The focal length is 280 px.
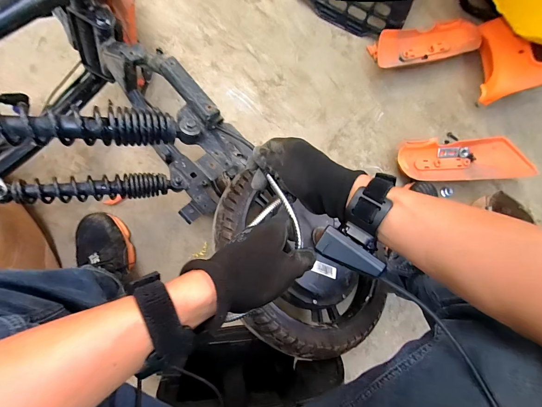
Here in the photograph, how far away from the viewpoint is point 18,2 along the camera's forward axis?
350 mm

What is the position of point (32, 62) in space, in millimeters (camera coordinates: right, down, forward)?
(-544, -320, 643)

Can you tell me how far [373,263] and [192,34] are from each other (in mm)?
708

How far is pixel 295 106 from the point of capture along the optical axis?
710mm

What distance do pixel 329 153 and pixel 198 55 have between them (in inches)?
15.93

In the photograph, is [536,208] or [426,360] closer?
[426,360]

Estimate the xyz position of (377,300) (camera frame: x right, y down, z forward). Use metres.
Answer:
(0.208, 0.189, 0.551)

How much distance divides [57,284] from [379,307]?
528 mm

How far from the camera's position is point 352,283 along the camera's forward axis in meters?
0.544

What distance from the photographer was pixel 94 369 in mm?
168

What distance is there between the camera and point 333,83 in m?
0.738

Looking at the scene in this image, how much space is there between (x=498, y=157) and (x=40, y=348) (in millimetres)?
951

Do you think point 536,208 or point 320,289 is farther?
point 536,208

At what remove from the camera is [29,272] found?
1.109 feet

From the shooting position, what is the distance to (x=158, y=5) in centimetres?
70.0

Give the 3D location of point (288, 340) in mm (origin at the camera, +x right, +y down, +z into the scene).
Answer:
(27, 209, 432)

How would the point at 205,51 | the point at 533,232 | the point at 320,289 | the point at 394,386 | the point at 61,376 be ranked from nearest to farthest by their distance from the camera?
1. the point at 61,376
2. the point at 533,232
3. the point at 394,386
4. the point at 320,289
5. the point at 205,51

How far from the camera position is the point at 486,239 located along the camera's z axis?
215 mm

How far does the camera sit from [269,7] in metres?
0.735

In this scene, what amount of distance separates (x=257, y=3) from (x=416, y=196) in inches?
28.45

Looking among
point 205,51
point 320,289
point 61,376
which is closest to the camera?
point 61,376

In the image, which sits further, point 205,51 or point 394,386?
point 205,51

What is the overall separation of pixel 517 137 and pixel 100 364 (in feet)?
3.811
